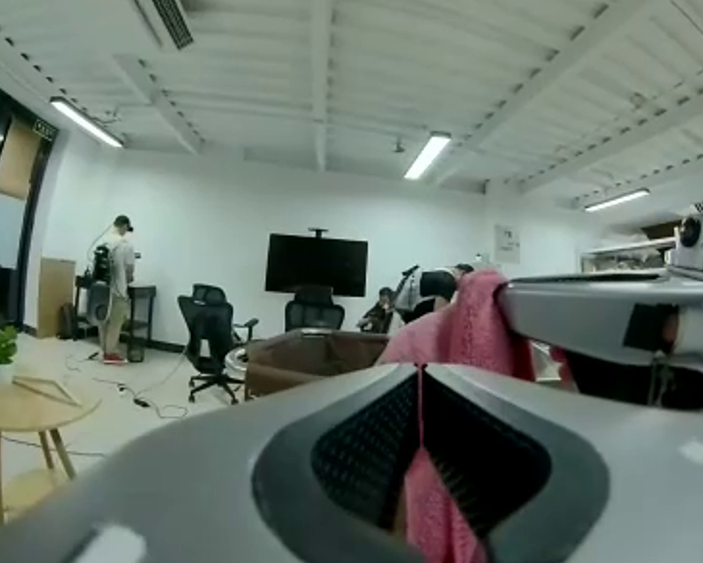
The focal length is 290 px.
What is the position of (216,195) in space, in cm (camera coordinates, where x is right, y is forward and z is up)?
(-188.0, 384.9, 109.0)

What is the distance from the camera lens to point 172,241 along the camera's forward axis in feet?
12.463

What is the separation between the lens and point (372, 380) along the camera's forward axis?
0.333 ft

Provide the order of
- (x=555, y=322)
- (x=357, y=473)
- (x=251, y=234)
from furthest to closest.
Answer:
1. (x=251, y=234)
2. (x=555, y=322)
3. (x=357, y=473)

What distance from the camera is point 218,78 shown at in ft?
7.644

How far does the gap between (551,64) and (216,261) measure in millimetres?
4340

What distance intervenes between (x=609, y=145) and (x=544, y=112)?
3.764 feet

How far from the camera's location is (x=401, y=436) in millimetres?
108

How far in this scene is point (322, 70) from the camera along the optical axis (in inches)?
81.09

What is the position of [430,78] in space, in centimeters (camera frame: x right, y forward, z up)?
(63.9, 207.9, 176.8)

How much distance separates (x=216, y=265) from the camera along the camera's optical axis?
3.848 meters

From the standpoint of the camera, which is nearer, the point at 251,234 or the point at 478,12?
the point at 478,12

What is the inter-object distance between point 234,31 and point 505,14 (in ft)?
6.895

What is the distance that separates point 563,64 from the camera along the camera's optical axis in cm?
146.7

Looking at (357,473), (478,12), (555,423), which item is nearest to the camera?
(555,423)

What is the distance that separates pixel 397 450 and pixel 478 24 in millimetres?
2436

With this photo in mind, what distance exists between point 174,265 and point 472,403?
442.5 cm

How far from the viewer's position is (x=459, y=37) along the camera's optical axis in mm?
1581

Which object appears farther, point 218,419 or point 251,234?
point 251,234

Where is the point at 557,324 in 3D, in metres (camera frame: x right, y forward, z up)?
(0.098, 0.122, -0.026)

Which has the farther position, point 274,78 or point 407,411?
point 274,78

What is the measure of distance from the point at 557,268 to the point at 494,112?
9.926ft

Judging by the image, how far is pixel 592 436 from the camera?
0.171 ft
